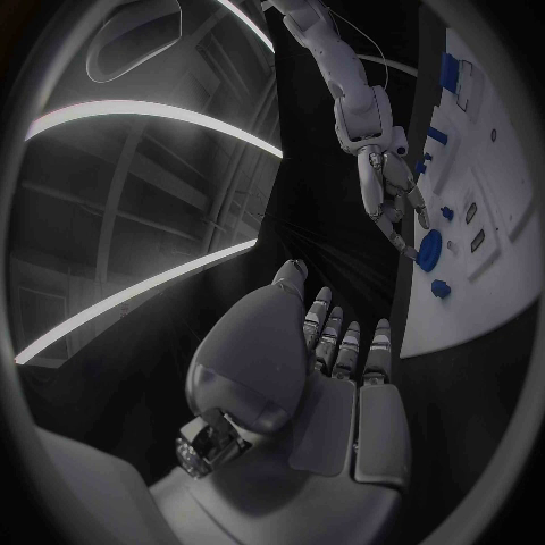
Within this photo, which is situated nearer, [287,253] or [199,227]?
[287,253]

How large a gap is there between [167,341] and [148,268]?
6.381 ft

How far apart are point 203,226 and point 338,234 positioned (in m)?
2.259

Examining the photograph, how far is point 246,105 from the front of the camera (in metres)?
2.186

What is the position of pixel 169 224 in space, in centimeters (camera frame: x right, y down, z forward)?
(-151.0, -56.2, 189.6)

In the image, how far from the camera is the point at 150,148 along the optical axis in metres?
1.280

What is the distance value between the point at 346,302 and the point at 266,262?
552 millimetres

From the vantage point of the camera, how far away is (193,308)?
0.690 meters

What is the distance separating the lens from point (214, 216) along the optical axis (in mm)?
2183

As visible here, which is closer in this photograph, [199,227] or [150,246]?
[150,246]

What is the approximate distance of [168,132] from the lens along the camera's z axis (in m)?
1.389

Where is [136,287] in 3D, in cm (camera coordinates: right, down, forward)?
(-115.8, 9.8, 99.9)

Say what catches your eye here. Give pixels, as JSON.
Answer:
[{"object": "board", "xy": [477, 307]}, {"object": "wheel", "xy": [429, 249]}]

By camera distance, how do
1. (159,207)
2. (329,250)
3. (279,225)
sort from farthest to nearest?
(159,207) > (279,225) > (329,250)

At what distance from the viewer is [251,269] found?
1.003 meters

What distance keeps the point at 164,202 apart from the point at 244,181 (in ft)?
4.916

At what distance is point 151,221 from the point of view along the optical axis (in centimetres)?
160.3

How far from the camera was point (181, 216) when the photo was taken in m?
2.014
